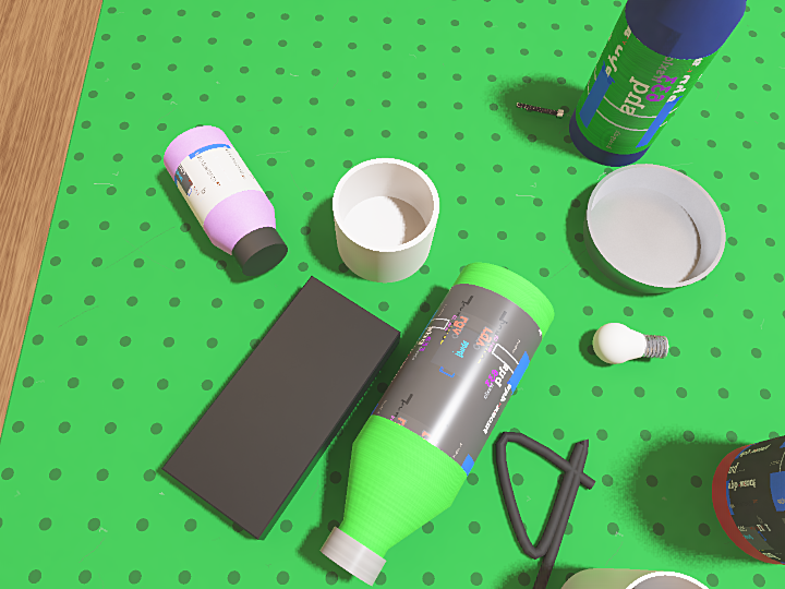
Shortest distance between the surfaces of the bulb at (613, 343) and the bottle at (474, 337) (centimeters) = 3.1
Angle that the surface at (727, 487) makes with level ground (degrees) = 89
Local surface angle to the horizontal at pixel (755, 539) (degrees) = 90
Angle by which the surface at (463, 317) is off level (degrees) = 26
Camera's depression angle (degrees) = 68
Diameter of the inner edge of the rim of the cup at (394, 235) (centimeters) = 5.5
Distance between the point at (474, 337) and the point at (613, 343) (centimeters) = 9.3
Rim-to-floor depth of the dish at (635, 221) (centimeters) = 1.8
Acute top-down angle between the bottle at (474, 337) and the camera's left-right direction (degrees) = 58
